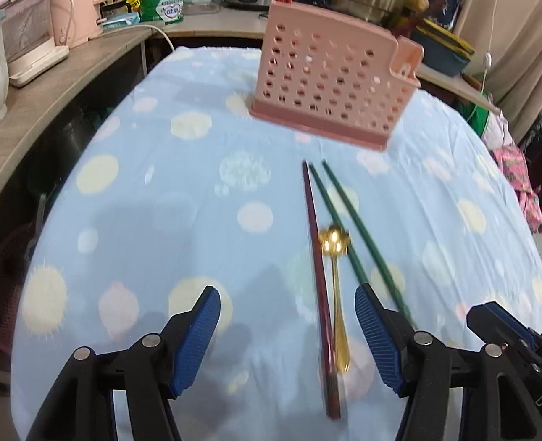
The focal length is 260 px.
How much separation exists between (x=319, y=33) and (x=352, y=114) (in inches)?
4.12

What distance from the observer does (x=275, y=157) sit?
0.863ft

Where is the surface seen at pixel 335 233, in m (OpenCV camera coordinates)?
(0.053, 0.011, 0.208)

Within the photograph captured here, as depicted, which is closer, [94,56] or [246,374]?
[246,374]

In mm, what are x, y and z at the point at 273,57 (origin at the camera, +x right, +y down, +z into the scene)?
(0, -174, 238)

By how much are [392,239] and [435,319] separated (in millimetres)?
87

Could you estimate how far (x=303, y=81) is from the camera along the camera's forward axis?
25.5 cm

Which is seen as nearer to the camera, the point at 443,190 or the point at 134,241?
the point at 134,241

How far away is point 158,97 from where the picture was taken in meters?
0.299

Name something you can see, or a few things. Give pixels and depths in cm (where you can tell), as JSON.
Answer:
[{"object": "pink perforated utensil caddy", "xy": [334, 72], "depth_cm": 23.5}, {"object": "wooden counter", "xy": [54, 69]}, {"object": "dark red chopstick", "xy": [319, 278], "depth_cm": 19.5}, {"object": "white blender", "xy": [31, 35]}, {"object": "blue spotted tablecloth", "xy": [159, 208], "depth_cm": 21.1}]

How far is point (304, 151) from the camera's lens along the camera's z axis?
0.275m

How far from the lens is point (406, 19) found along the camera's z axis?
0.652 metres

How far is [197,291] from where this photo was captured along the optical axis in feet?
0.581

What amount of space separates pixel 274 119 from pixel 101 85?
0.499 m

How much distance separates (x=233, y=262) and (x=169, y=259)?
5.0 centimetres

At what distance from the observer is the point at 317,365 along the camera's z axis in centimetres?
15.9

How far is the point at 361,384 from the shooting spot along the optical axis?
152mm

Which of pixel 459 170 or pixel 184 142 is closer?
pixel 184 142
